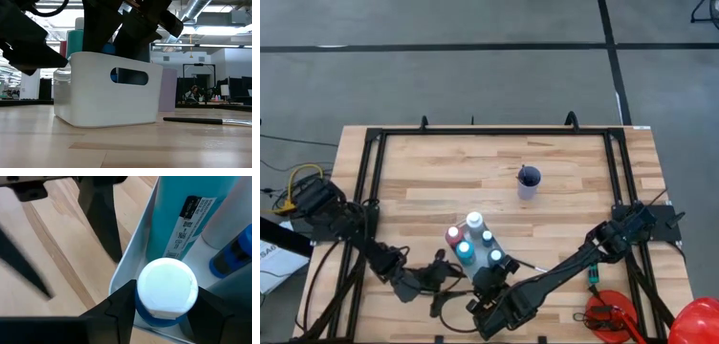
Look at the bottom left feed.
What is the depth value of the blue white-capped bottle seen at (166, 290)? 6.6 cm
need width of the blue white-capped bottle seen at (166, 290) 2.7 cm
